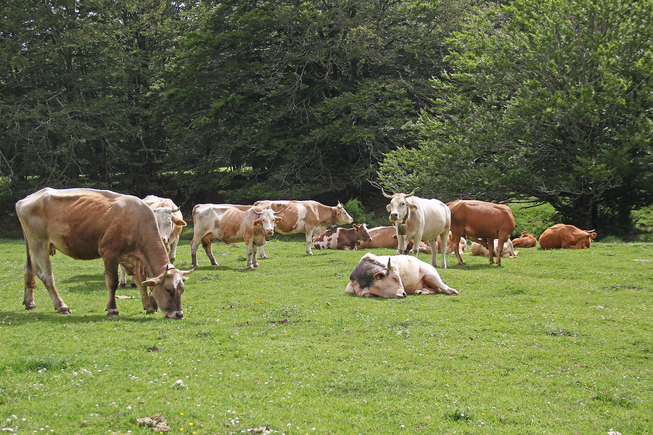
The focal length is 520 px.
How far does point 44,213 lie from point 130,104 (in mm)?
30197

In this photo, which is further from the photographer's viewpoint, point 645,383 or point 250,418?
point 645,383

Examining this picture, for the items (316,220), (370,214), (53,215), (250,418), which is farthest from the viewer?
(370,214)

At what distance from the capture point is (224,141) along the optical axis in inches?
1294

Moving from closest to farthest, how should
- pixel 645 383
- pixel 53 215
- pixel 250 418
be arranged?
pixel 250 418 < pixel 645 383 < pixel 53 215

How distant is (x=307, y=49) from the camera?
30875 millimetres

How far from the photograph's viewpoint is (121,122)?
3516 cm

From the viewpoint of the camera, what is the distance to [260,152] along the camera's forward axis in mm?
31328

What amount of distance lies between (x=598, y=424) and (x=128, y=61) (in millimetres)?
36463

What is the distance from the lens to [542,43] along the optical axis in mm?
22906

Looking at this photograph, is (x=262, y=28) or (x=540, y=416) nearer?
(x=540, y=416)

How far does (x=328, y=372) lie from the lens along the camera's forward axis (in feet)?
22.6

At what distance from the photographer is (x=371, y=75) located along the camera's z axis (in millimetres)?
34250

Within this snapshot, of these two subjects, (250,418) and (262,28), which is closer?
(250,418)

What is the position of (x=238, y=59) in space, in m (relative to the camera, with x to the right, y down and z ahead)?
(-5.64, -10.07, 33.06)

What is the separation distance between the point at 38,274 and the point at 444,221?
10.9 m

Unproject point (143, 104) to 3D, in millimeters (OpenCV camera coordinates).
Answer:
(-13549, -8366, 38281)

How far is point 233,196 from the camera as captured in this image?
31250 mm

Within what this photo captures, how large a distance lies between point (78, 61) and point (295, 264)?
1131 inches

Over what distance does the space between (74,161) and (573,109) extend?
2819cm

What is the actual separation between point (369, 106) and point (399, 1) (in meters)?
8.36

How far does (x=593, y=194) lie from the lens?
74.0 feet

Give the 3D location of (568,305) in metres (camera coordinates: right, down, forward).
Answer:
(5.29, 1.92, 11.30)
